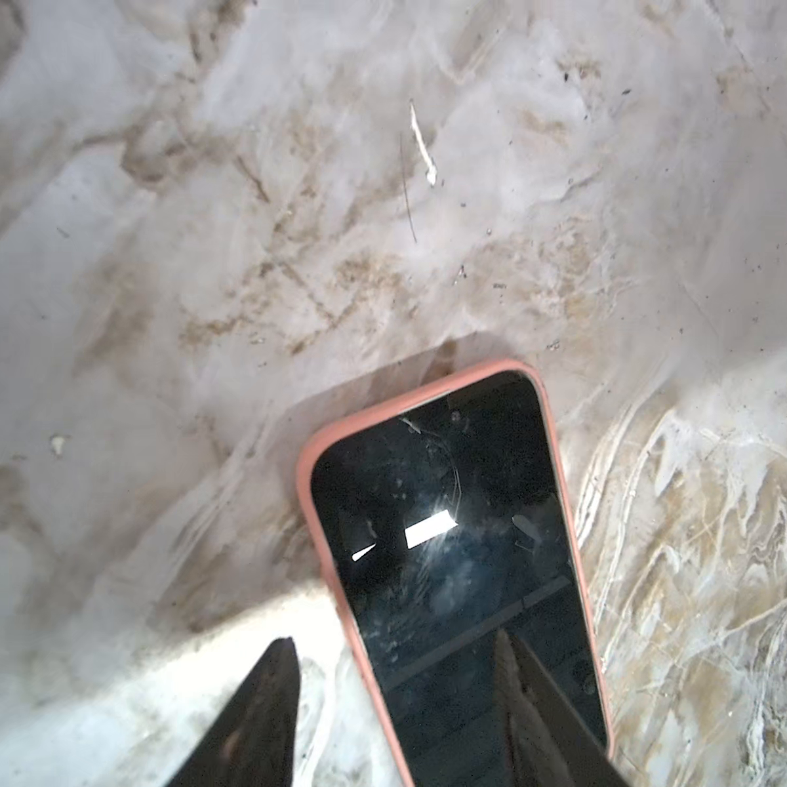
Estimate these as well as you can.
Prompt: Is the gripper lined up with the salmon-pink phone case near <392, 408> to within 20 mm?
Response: no

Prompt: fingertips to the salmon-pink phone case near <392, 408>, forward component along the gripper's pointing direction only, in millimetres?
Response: 41

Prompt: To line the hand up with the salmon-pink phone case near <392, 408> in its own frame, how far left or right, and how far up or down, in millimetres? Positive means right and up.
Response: (-1, 38)

